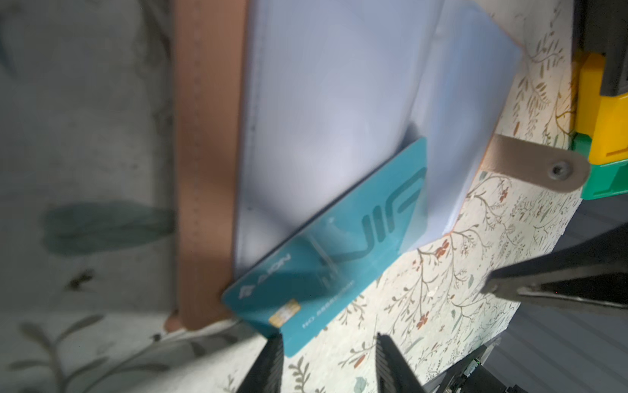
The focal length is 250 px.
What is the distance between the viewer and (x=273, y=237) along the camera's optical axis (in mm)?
74

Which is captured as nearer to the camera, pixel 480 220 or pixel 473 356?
pixel 480 220

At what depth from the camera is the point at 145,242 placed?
0.06 meters

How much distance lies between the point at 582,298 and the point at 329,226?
111 mm

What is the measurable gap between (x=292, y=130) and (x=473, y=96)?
0.290 feet

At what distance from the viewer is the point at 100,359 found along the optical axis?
68mm

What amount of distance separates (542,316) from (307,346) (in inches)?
30.36

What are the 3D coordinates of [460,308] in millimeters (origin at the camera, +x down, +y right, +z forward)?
(116, 163, 271)

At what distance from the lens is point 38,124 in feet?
0.15

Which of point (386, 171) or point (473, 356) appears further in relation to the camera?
point (473, 356)

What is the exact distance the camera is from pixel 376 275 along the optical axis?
0.11 meters

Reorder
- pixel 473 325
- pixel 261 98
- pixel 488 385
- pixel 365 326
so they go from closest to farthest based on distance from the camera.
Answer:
pixel 261 98 → pixel 365 326 → pixel 473 325 → pixel 488 385

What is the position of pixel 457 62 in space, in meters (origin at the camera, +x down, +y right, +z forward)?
(-0.046, 0.053, 0.092)

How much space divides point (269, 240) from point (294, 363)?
80 mm

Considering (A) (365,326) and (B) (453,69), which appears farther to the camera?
(A) (365,326)

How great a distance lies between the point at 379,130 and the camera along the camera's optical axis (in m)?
0.08

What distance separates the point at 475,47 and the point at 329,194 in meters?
0.08

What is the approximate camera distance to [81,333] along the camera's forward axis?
64 millimetres

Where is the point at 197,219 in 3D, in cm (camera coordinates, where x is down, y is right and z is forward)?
(0.5, -2.7, 6.2)

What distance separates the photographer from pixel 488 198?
0.623 feet

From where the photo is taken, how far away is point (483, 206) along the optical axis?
0.19m

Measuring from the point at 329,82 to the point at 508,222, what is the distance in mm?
277

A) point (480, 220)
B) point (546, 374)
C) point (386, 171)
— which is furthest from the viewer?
point (546, 374)
